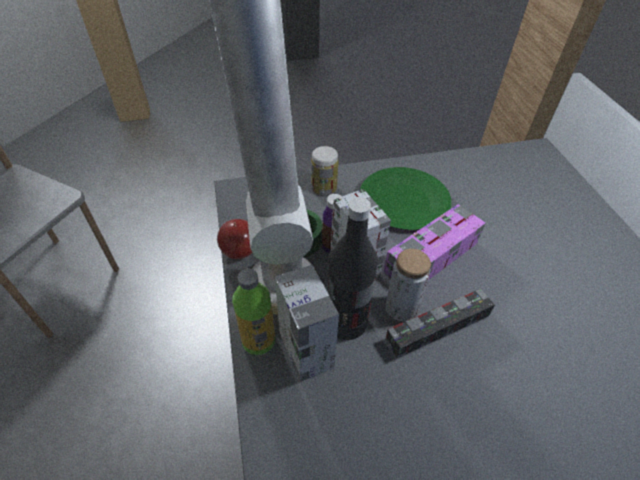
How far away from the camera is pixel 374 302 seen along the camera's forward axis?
34.29 inches

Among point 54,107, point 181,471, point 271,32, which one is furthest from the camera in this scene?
point 54,107

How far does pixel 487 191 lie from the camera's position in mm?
1089

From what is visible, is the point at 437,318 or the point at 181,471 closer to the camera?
the point at 437,318

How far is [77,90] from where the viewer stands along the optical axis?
299.8 cm

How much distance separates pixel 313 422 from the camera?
71.7 centimetres

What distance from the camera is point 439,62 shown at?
345.4cm

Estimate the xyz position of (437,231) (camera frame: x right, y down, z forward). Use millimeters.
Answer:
(236, -17, 909)

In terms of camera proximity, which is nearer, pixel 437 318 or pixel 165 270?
pixel 437 318

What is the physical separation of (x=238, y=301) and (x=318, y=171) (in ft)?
1.381

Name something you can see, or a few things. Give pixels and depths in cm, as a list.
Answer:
- plate (408,196): 106.7 cm
- bottle (353,272): 67.3 cm

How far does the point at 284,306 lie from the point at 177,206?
183.6cm

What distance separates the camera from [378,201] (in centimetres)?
105.4

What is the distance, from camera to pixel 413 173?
3.621ft

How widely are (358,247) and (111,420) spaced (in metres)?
1.414

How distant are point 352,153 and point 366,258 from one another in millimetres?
2093

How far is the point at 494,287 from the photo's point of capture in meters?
0.899

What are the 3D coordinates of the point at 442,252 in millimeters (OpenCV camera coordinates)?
(236, 24, 872)
